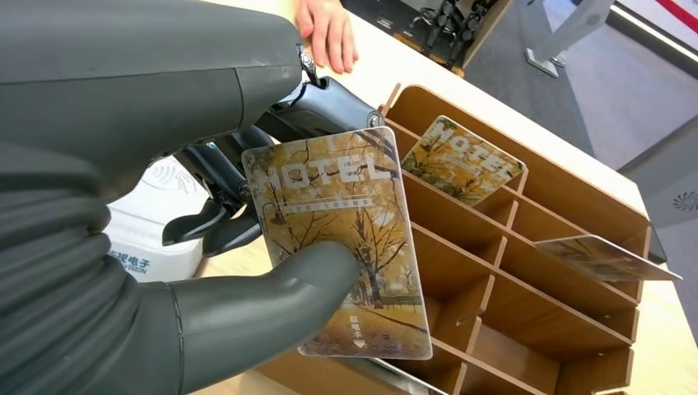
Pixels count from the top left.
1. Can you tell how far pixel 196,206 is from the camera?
Estimated at 24.9 centimetres.
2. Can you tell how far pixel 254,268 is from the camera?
Estimated at 27.1 centimetres.
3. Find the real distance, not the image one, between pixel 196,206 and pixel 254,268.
About 6.4 centimetres.
